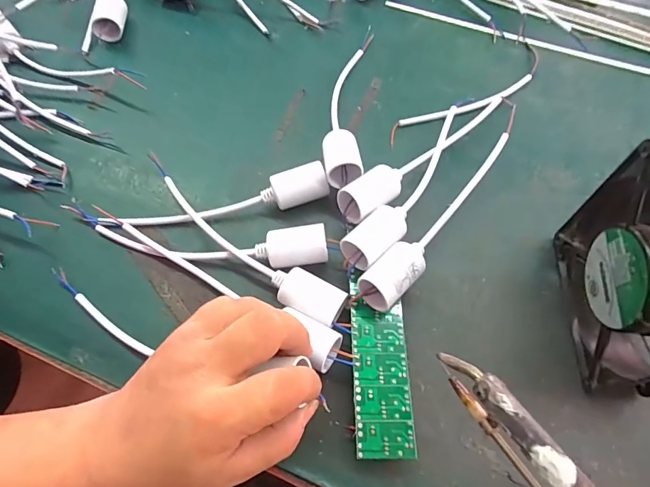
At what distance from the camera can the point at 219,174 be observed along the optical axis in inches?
14.14

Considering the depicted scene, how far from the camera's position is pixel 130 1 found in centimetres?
46.8

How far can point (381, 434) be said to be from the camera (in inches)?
9.84

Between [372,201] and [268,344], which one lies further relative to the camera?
[372,201]

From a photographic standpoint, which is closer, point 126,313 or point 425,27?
point 126,313

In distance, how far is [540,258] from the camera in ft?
1.053

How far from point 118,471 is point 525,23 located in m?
0.517

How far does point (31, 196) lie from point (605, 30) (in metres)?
0.573

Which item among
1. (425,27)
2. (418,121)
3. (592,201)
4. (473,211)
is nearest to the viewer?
(592,201)

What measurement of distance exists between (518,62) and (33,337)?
0.492m

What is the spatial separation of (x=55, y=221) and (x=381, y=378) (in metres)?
0.280

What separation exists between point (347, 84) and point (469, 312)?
243 millimetres

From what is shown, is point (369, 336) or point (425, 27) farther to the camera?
point (425, 27)

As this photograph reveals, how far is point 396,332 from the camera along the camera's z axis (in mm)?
279

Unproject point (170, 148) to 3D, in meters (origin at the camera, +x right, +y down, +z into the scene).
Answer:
(-0.137, -0.084, 0.365)

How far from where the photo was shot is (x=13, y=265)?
0.317 metres

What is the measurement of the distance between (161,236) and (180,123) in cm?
11.6

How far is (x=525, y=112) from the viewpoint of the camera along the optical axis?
1.266 ft

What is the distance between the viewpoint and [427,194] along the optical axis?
31.8cm

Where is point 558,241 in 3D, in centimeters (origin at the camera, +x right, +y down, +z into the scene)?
(18.1, -0.2, 32.1)

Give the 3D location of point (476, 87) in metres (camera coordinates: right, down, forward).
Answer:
(0.148, -0.152, 0.404)

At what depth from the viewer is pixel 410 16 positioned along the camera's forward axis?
45.8 centimetres

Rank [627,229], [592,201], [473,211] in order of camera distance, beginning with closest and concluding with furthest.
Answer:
[627,229]
[592,201]
[473,211]
